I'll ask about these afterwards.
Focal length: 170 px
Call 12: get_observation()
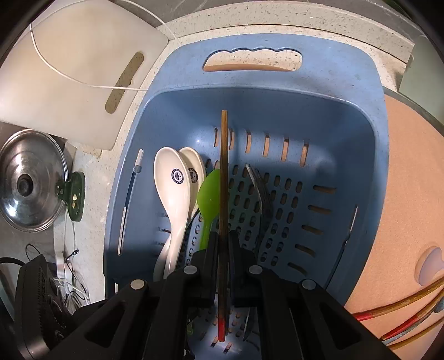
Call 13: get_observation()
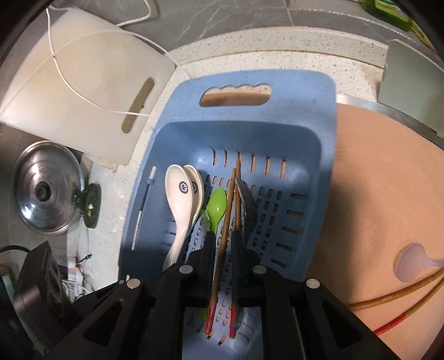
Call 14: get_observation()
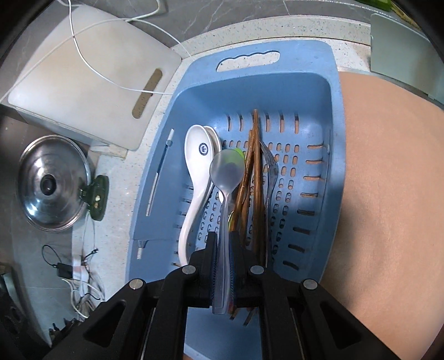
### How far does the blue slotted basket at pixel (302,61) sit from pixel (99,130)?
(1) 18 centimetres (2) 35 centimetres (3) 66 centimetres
2

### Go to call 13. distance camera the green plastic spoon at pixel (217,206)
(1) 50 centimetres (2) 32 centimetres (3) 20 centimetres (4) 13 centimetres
3

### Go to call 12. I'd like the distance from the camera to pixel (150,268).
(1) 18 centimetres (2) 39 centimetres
1

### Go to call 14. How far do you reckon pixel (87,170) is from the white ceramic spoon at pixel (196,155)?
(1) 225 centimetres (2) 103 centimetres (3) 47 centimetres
3

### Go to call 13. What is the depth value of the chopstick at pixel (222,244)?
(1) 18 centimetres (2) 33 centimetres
1

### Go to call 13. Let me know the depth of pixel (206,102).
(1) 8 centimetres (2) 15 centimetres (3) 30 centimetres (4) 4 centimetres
2

